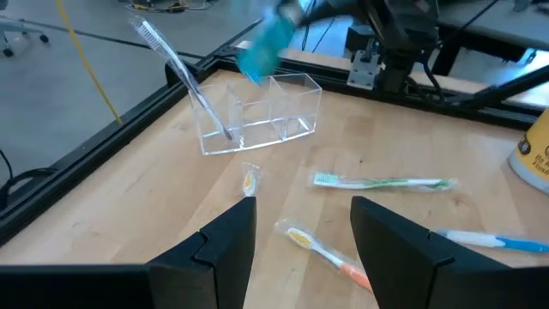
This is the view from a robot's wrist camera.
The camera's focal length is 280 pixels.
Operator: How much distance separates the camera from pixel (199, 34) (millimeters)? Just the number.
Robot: 3227
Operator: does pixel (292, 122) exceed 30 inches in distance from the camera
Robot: no
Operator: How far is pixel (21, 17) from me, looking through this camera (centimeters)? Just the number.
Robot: 324.3
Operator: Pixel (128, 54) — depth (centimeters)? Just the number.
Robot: 276.6
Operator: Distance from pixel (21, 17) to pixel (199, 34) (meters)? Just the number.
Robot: 2.103
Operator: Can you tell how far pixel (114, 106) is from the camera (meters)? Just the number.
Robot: 2.059
